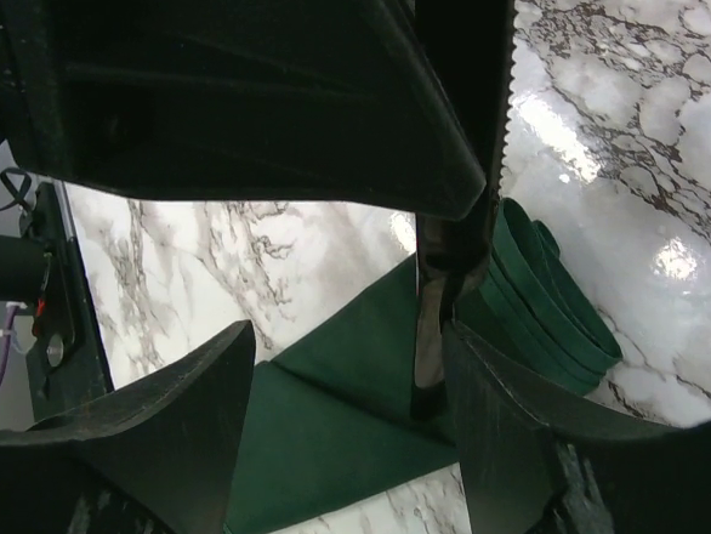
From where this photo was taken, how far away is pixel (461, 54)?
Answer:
I'd estimate 86 mm.
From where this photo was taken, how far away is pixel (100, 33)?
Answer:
I'd estimate 71 mm.
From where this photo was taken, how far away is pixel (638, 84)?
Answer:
I'd estimate 181 mm.
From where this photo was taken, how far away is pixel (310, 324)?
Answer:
I'd estimate 268 mm.
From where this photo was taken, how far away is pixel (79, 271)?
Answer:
I'd estimate 448 mm.
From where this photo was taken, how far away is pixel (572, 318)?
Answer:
I'd estimate 160 mm.
